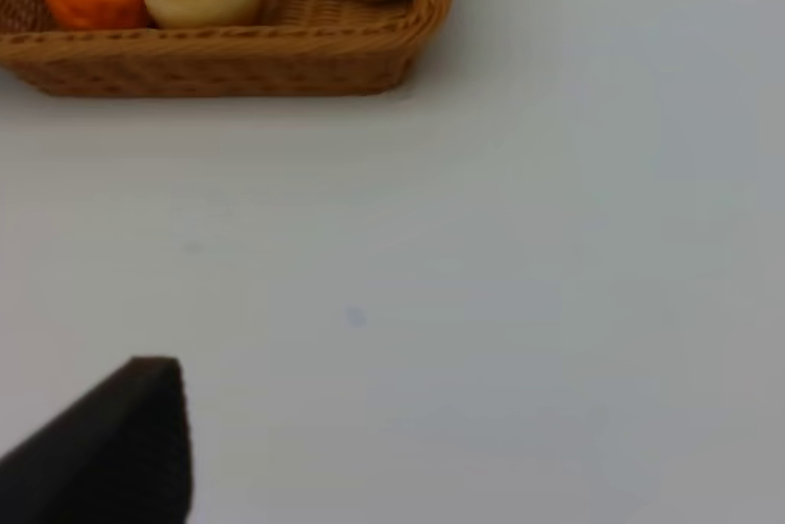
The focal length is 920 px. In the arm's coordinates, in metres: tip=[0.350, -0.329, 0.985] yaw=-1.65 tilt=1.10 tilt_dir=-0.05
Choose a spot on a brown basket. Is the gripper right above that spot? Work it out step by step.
Brown basket: at (319, 42)
Where the gripper would land: below the image
Gap right in the image ≈ -0.092 m
Gap up in the image ≈ 0.324 m
Image right, in the arm's axes = (cos(yaw), sin(yaw)) = (cos(-1.65), sin(-1.65)) = (-0.079, -0.997)
Image up, in the arm's axes = (-sin(yaw), cos(yaw)) = (0.997, -0.079)
Move = gap right × image right + gap up × image up = -0.092 × (-0.079, -0.997) + 0.324 × (0.997, -0.079) = (0.330, 0.066) m
New position = tip + move = (0.350, -0.329) + (0.330, 0.066) = (0.680, -0.263) m
Distance to move = √(0.330² + 0.066²) = 0.337 m
Lined up (within 0.02 m)? 0.337 ≥ 0.02, so no
